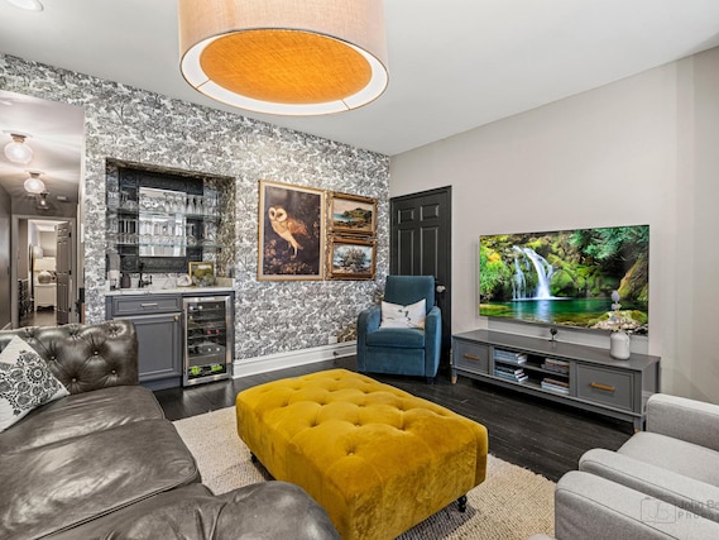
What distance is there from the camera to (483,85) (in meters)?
3.15

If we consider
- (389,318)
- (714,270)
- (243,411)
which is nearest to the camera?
(243,411)

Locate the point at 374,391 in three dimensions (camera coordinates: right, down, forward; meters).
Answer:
(0.09, 0.72, 2.12)

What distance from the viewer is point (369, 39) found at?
1145mm

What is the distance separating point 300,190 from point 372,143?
120 cm

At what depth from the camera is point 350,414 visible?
175 centimetres

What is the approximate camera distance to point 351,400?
193 centimetres

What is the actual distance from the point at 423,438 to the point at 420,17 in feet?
8.17

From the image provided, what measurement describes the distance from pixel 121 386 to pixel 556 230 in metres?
3.58

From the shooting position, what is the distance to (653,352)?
2.75 meters

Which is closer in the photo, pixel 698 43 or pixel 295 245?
pixel 698 43

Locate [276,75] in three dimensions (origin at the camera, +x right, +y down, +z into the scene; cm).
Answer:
(-34, -80, 149)

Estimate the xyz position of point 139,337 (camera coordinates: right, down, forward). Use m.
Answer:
(-1.96, 0.60, 3.31)

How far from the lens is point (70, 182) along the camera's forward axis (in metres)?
2.85

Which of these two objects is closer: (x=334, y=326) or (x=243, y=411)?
(x=243, y=411)

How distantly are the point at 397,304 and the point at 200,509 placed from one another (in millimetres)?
3500

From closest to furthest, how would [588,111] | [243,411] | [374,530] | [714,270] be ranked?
1. [374,530]
2. [243,411]
3. [714,270]
4. [588,111]

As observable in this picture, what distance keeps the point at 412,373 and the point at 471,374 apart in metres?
0.59

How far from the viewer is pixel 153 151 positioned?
11.4ft

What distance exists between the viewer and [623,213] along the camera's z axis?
2929mm

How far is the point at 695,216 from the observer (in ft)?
8.44

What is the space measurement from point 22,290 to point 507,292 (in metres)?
3.96

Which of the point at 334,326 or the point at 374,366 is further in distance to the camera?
the point at 334,326
